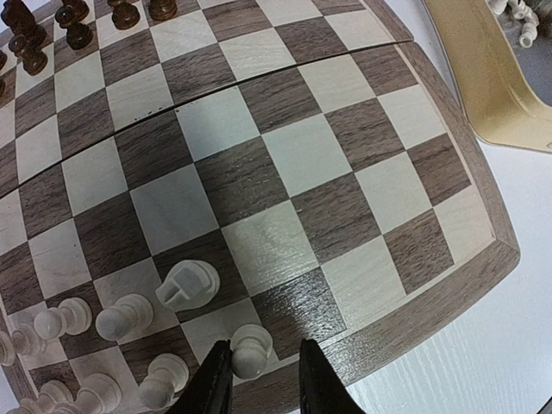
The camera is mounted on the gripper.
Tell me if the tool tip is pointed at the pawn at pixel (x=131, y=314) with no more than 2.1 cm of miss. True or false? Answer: False.
